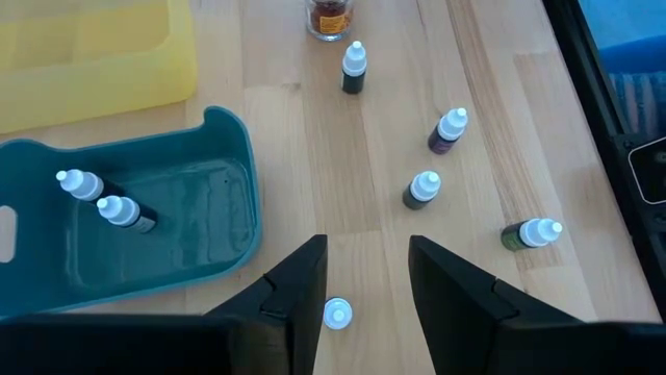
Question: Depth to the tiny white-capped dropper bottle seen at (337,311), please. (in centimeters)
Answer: 19.3 centimetres

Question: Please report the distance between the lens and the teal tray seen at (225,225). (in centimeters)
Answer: 24.3 centimetres

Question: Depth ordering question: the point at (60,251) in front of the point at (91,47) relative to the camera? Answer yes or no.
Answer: yes

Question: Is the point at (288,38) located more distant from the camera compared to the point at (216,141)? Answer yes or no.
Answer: yes

